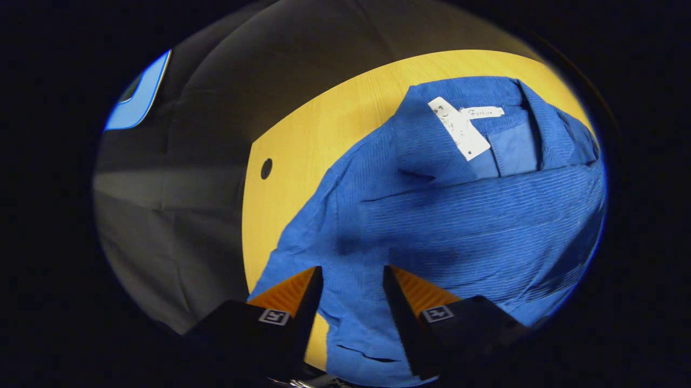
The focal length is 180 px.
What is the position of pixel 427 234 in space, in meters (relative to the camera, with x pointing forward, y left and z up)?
(0.133, -0.069, -0.035)

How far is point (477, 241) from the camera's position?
0.105m

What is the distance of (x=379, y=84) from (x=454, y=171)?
0.177 meters

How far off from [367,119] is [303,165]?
0.122 metres

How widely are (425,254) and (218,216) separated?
0.794m

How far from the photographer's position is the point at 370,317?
0.148 m

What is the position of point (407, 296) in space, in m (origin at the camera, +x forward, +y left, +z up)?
(0.088, -0.039, -0.071)

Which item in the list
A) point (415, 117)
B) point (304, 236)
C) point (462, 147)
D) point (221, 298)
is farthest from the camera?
point (221, 298)

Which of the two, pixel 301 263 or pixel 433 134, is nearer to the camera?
pixel 433 134

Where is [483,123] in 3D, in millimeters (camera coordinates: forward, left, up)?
(113, -133, 83)

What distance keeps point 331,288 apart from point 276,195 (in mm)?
194

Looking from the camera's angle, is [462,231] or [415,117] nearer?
[462,231]

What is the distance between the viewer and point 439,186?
5.30 inches

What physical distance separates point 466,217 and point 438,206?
2.7cm

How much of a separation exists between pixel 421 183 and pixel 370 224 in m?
0.066

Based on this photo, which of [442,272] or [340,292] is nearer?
[442,272]

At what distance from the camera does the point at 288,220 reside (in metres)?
0.257

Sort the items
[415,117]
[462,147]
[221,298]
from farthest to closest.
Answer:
[221,298] > [415,117] > [462,147]

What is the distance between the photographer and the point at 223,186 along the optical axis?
509 millimetres

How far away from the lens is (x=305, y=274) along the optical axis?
12.9cm

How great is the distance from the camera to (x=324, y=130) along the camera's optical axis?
0.238 m

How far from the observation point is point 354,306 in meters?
0.161

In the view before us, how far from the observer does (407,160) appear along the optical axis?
0.152 m
